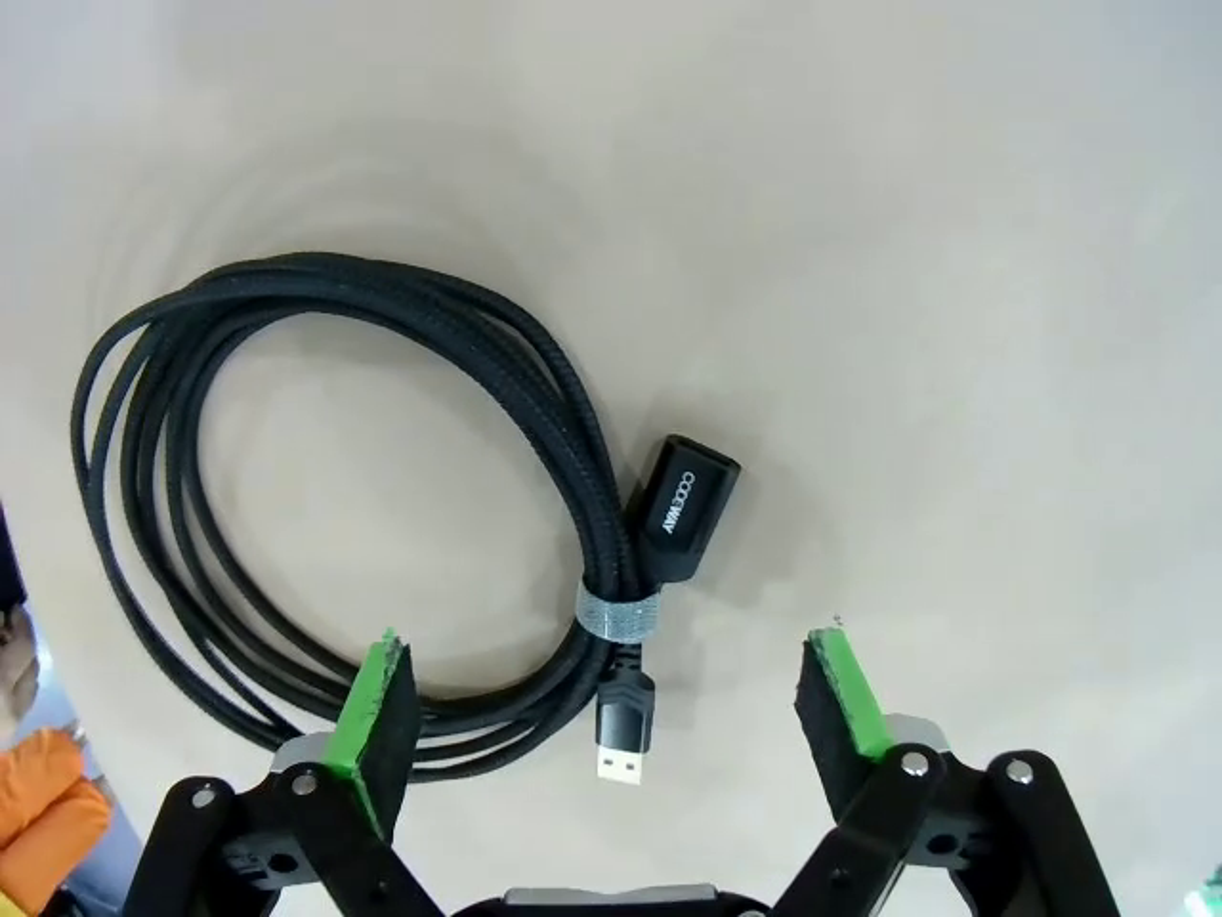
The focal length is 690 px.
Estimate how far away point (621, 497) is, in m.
0.161
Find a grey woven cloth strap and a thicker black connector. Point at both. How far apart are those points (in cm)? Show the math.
Grey woven cloth strap: pixel (621, 621), depth ≈ 15.3 cm
Thicker black connector: pixel (694, 478), depth ≈ 14.9 cm
Difference in the image plane ≈ 3.6 cm
Depth difference = 15.3 - 14.9 = 0.4 cm
Straight-line distance = √(difference in the image plane² + depth difference²) = √(3.6² + 0.4²) = 3.6 cm
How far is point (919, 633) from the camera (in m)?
0.173
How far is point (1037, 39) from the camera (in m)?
0.111
